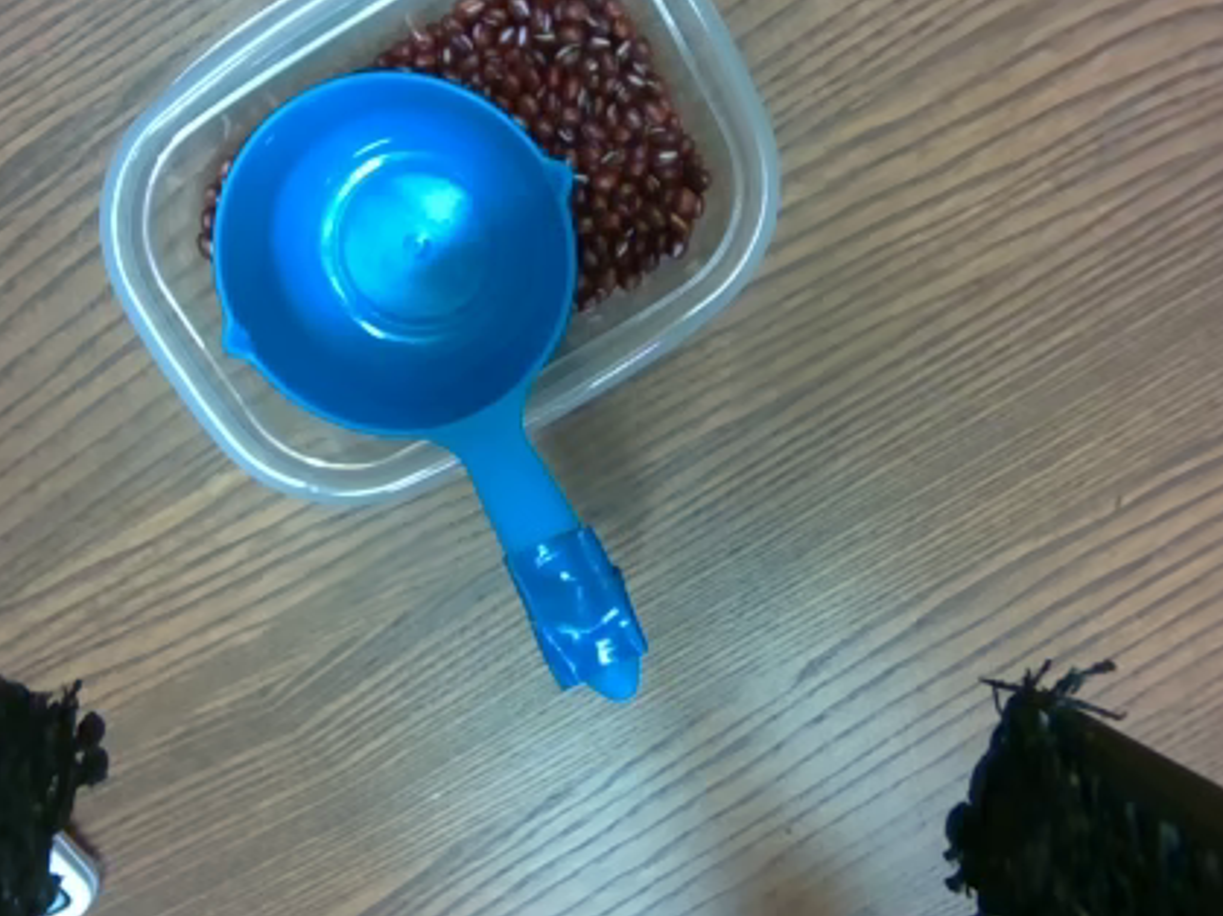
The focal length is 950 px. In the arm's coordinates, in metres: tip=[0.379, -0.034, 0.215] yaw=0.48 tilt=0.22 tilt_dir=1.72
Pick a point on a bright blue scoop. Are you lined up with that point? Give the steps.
Bright blue scoop: pixel (389, 231)
Spot straight below the gripper: (496, 404)
Error right in the image ≈ -0.029 m
Error up in the image ≈ 0.039 m
Image right, in the arm's axes = (cos(yaw), sin(yaw)) = (cos(0.48), sin(0.48)) = (0.887, 0.462)
Image up, in the arm's axes = (-sin(yaw), cos(yaw)) = (-0.462, 0.887)
Move = error right * image right + error up * image up = -0.029 * (0.887, 0.462) + 0.039 * (-0.462, 0.887) = (-0.044, 0.021) m
Target = tip + move = (0.379, -0.034) + (-0.044, 0.021) = (0.335, -0.013) m
Distance to move = sqrt((-0.044)^2 + 0.021^2) = 0.049 m
Lined up (within 0.02 m)? 0.049 >= 0.02, so no
